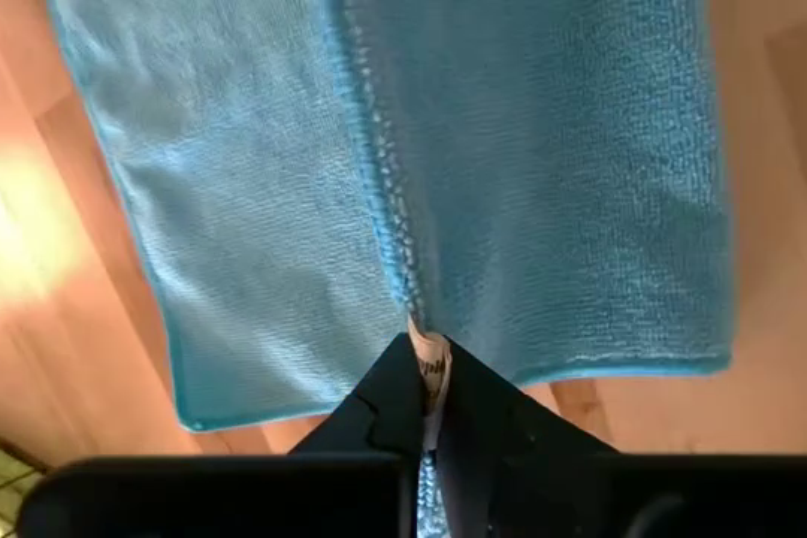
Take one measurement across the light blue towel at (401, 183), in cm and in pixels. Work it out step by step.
Real size ≈ 22.9 cm
Edge pixels: (129, 215), (718, 147)
Size in pixels = √((718 − 129)² + (215 − 147)²) = 593 px
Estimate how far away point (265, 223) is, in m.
0.20
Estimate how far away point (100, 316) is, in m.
0.24
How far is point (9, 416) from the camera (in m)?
0.28
